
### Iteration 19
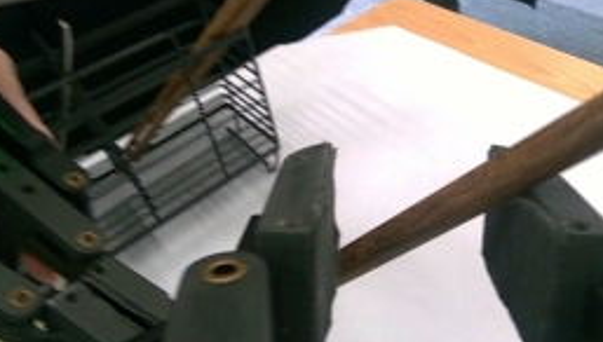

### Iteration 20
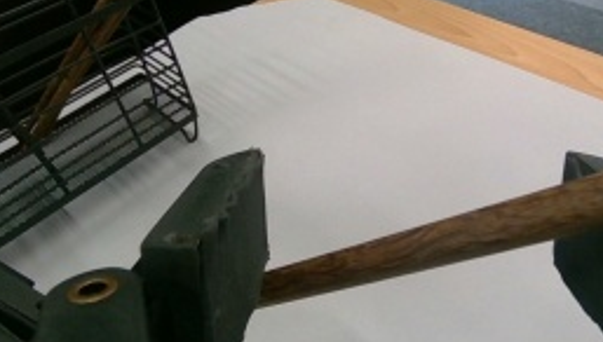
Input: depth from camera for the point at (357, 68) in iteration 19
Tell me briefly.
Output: About 19.3 in.
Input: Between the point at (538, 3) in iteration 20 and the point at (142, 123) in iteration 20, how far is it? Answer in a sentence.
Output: The distance is about 61.7 in.
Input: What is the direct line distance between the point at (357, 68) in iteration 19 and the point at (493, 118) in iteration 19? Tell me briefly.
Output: 5.8 in or so.
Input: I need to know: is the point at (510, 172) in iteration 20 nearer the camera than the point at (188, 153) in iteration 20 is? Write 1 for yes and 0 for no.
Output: 1
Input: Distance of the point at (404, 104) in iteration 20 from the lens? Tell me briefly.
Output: About 15.5 in from the camera.
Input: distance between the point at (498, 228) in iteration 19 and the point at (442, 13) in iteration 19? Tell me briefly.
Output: ~21.1 in
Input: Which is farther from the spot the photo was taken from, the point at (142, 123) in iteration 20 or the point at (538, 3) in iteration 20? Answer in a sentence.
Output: The point at (538, 3) in iteration 20, it's more distant.
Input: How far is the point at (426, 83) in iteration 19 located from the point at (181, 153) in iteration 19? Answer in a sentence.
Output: The distance is about 8.7 in.
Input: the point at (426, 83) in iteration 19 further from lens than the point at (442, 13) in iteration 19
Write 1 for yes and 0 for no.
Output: 0
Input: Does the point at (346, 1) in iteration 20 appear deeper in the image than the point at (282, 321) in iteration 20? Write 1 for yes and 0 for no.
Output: 1
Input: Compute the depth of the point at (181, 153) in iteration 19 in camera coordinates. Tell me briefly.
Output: 17.5 in or so.
